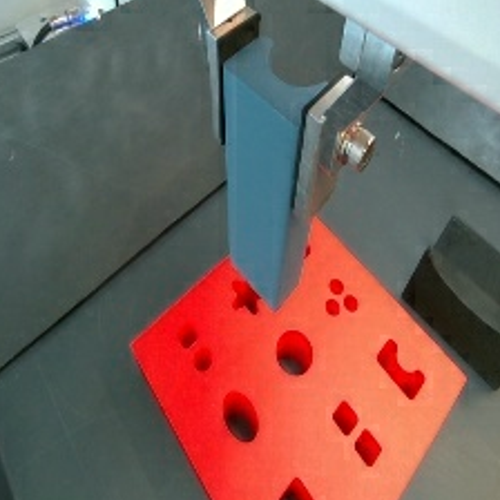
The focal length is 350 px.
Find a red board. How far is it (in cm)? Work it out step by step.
Location: (333, 398)
Opposite edges: (201, 478), (399, 304)
Apparent size = sqrt((399 - 201)^2 + (478 - 304)^2) = 264 px
True size: about 22.9 cm
Distance = focal length * true size / apparent size = 350 * 22.9 / 264 = 30.4 cm
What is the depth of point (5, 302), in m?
0.357
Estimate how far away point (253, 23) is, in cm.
13.0
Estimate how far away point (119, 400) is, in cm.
35.7
